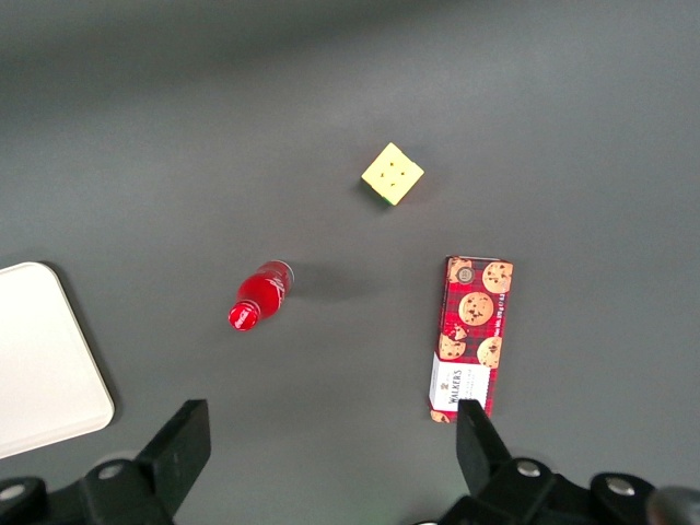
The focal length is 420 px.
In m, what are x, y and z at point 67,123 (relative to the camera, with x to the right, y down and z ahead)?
(-0.388, -0.189, 0.562)

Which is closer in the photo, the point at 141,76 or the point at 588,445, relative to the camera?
the point at 141,76

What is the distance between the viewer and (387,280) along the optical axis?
609mm

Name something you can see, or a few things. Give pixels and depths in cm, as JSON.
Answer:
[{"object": "bottle", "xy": [259, 299], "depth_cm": 46.3}]

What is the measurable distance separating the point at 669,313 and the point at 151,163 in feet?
2.56

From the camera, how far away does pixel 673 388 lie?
64.7 cm

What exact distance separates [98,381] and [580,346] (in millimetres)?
724

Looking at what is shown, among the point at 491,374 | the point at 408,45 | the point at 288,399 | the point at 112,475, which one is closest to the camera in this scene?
the point at 112,475

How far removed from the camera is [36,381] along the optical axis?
2.047 ft

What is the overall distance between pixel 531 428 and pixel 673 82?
535 millimetres

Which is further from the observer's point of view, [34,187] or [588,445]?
[588,445]

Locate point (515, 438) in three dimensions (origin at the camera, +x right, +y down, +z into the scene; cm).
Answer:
(25.2, 27.5, 65.7)

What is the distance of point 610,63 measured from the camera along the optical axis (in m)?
0.56

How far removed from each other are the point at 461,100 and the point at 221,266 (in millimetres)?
404

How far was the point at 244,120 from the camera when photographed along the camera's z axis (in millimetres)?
566

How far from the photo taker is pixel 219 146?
1.875ft

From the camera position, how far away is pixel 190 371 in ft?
2.06

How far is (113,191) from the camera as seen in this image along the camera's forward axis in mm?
579
